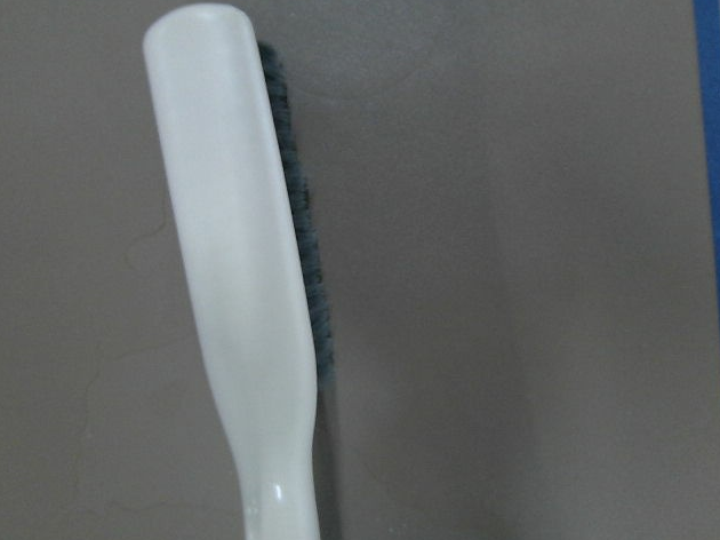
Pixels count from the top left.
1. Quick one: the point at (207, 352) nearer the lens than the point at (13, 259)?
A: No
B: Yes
B
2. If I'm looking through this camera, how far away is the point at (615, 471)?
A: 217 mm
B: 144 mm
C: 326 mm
A
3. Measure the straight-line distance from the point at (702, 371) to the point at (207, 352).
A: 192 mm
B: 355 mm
A
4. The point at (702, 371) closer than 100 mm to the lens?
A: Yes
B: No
B
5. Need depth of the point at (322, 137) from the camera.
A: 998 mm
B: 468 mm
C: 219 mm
C
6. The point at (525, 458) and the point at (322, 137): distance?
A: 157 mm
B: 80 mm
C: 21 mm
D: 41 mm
A
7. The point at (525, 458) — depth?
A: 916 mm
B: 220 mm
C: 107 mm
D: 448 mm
B
